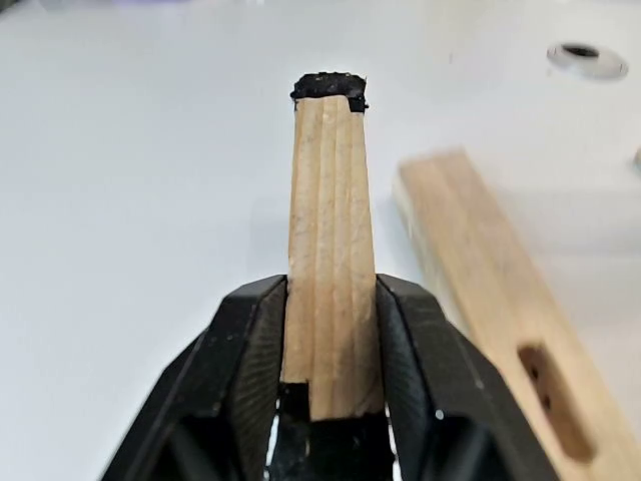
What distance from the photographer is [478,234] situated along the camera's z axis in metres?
0.13

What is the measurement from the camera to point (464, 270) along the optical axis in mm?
117

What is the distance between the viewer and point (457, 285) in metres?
0.11

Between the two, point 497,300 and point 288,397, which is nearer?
point 288,397

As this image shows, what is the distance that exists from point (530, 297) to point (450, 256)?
3.1 centimetres

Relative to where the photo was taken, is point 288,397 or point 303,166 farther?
point 303,166

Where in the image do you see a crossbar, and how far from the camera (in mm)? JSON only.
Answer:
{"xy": [328, 229], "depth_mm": 100}

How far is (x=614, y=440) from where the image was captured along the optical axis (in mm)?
84

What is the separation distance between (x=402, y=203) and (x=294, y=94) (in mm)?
68

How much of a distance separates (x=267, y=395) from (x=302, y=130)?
9.7cm

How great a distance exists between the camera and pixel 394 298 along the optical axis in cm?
7.5

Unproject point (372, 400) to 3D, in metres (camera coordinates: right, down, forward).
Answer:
(0.012, 0.035, 0.077)

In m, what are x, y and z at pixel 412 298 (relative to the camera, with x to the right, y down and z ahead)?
(0.021, 0.009, 0.074)

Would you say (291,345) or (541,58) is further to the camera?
(541,58)

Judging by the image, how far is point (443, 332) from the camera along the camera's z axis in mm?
63

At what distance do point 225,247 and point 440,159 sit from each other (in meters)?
0.12

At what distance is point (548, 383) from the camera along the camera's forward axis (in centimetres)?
9.6

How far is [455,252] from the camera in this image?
0.399ft
